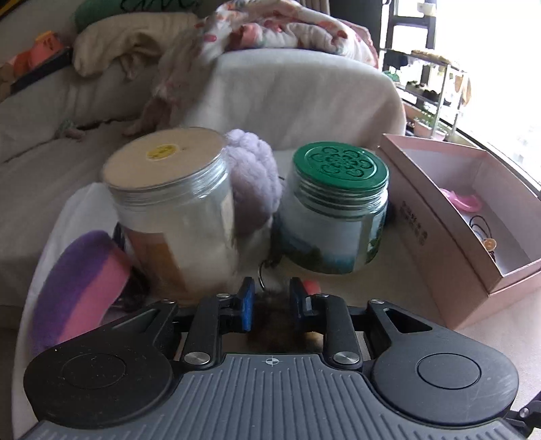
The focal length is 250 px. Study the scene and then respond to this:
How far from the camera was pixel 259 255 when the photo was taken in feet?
0.684

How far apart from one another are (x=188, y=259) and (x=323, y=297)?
81 mm

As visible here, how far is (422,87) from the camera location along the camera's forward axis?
163.8 centimetres

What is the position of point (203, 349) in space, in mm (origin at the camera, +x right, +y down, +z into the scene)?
(-19, 36, 64)

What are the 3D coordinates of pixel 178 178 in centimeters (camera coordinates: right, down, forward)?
(-4.3, -2.0, 11.1)

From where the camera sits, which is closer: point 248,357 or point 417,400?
point 417,400

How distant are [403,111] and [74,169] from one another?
682 millimetres

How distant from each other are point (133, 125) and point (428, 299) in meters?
0.709

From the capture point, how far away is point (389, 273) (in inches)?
7.61

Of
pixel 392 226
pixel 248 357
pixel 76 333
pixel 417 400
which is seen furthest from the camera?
pixel 392 226

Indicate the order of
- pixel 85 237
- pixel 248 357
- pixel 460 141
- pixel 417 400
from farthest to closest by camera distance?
pixel 460 141, pixel 85 237, pixel 248 357, pixel 417 400

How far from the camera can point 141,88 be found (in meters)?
0.700

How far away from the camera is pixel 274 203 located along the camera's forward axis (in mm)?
205

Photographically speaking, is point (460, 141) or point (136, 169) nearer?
point (136, 169)

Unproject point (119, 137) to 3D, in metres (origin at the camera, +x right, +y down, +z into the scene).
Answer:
(-0.418, -0.235, 0.581)

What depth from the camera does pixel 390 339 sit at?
0.065 m

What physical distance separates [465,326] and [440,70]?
230.4cm

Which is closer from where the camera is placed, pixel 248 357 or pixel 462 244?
pixel 248 357

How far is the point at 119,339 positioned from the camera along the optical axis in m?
0.062

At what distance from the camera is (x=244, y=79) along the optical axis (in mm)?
264

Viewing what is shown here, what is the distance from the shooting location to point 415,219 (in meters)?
0.200

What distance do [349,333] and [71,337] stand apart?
0.535 feet

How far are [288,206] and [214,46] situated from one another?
1.272 ft
